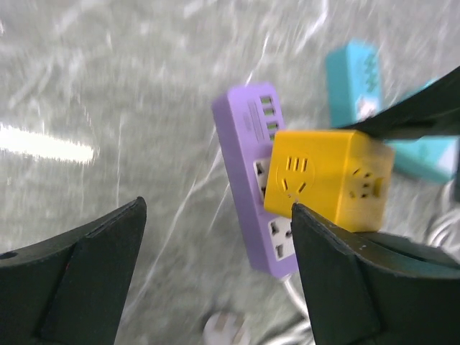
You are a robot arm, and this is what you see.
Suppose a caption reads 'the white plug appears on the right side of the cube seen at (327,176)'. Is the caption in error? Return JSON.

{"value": "yes"}

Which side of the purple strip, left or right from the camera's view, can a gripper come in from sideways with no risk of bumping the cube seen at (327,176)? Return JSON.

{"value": "left"}

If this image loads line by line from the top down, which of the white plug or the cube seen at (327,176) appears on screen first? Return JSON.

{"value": "the cube"}

